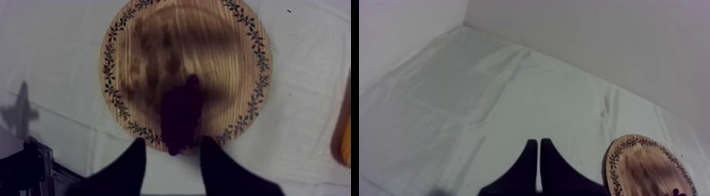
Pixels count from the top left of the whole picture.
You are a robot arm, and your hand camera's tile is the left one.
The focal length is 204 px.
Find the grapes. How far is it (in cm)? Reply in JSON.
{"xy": [180, 112], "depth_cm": 30.3}
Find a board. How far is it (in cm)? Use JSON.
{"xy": [209, 41], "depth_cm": 32.7}
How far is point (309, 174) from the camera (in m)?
0.328
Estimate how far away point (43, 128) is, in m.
0.410
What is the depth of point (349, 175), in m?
0.313
